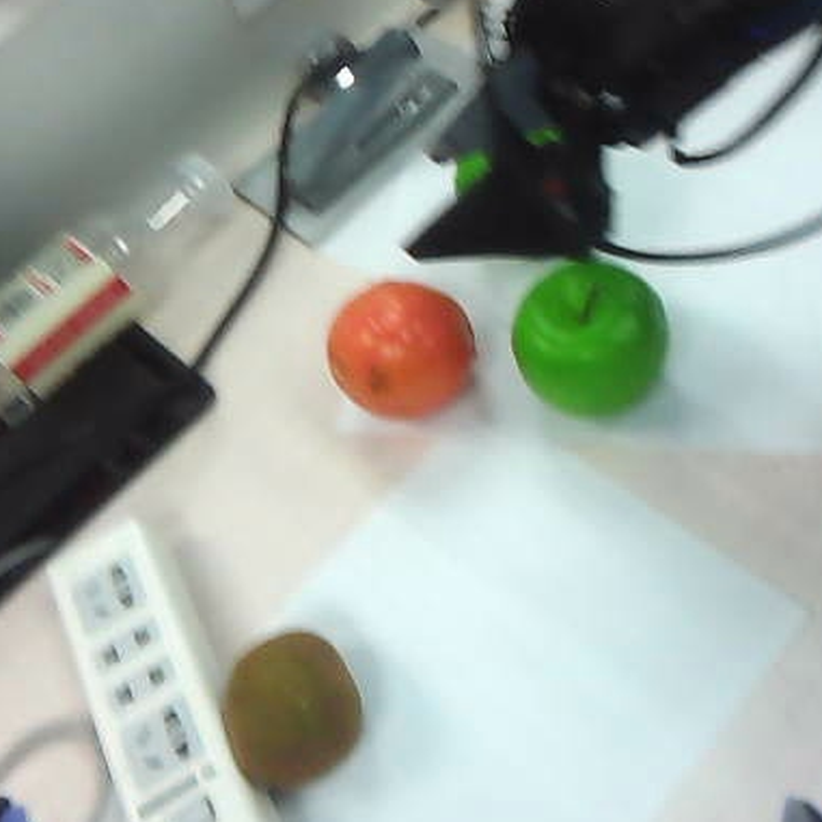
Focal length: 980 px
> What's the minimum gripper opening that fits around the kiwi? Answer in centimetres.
about 6.1 cm
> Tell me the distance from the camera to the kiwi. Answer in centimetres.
about 43.3 cm
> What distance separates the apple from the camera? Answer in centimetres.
about 47.4 cm
